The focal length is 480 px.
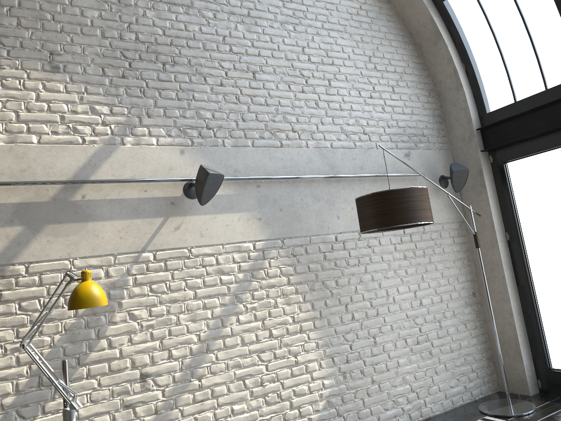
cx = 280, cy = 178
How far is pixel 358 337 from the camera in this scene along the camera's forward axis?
4.18 metres

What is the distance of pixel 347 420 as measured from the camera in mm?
3954

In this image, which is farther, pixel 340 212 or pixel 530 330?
pixel 530 330

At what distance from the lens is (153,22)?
3.91 m

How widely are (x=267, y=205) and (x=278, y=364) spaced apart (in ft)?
4.11

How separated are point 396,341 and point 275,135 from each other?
84.6 inches

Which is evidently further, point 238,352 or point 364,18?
point 364,18

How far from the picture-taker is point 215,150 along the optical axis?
12.9ft

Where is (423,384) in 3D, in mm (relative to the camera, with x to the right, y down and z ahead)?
(1299, 1870, 4412)

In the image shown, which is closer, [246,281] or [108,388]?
[108,388]

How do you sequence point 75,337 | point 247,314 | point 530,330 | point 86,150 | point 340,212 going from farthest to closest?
point 530,330 → point 340,212 → point 247,314 → point 86,150 → point 75,337

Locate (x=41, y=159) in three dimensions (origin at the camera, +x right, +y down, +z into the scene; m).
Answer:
(-1.61, -0.13, 3.27)

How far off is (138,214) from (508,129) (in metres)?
3.63

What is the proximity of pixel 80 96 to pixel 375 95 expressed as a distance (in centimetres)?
282

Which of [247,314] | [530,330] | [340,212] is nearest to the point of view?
[247,314]

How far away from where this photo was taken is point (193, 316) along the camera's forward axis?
11.6ft

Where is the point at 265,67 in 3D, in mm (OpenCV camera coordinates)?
(-135, -997, 4346)

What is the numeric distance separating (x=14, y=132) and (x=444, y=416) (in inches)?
165

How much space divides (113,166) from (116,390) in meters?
1.51

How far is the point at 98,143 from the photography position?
348cm

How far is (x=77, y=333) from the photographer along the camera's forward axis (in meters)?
3.14

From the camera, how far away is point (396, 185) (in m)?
4.80

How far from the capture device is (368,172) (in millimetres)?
4662
